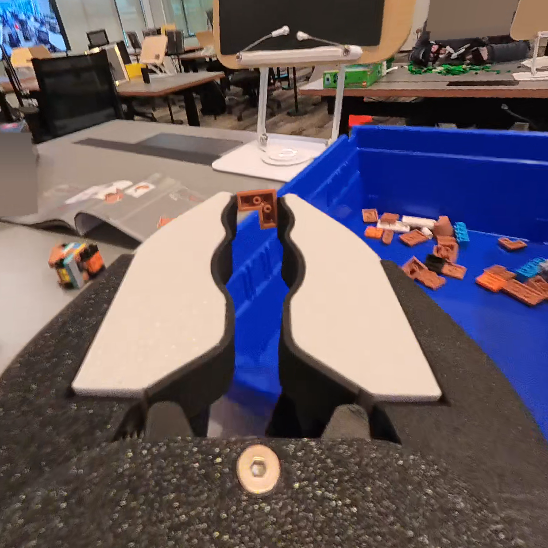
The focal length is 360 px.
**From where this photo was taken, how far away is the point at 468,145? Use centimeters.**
33.2 centimeters

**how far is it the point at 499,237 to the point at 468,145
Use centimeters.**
9.4 centimeters

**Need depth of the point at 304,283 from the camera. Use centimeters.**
8.9 centimeters

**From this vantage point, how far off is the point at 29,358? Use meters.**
0.070 meters

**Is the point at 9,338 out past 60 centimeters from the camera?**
no

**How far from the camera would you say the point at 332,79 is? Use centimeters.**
162.7 centimeters

